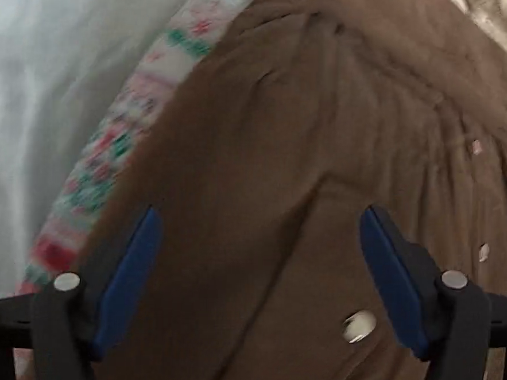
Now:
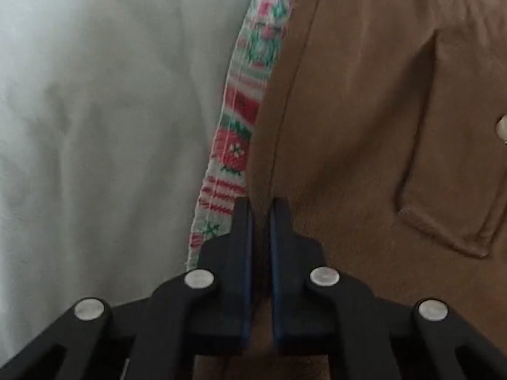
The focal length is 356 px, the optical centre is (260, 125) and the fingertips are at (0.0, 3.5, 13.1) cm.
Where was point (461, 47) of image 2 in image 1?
[344, 207]
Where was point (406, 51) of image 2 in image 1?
[267, 215]
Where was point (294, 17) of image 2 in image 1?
[135, 156]
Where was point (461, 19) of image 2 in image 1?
[365, 154]
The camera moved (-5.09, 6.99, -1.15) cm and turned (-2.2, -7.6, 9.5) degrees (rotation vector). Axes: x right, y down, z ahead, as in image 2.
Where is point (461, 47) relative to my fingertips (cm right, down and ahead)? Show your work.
Same point in image 1: (344, 207)
Lens distortion: too large to triangulate
Depth by eye: about 18.5 cm
Right of the camera: about 12.1 cm
Down from the camera: about -4.7 cm
Offset = (right, down, depth) - fingertips = (12.1, -4.7, 18.5) - (0.0, 3.5, 13.1) = (12.1, -8.2, 5.4) cm
Would closing now pinch that exact spot? no
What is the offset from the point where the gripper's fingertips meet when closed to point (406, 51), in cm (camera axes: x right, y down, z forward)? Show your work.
Same point in image 1: (267, 215)
Lens distortion: large, but it mostly cancels out here
With the camera's turn undone = (267, 215) rotated by (2.2, 7.6, -9.5) degrees = (328, 195)
Shift in y = 195 - 51 = 144 px
Pixels from centre = 195 - 125 = 70 px
Depth = (focal length * move down - pixels from centre * move ahead) / shift = (356 * 6.99 - 70 * (-1.15)) / 144 = (2488.44 - (-80.5)) / 144 = 2568.94 / 144 = 17.8 cm
Right of the camera: about 7.9 cm
Down from the camera: about -4.0 cm
Offset = (right, down, depth) - fingertips = (7.9, -4.0, 17.8) - (0.0, 3.5, 13.1) = (7.9, -7.5, 4.7) cm
Would closing now pinch that exact spot? no
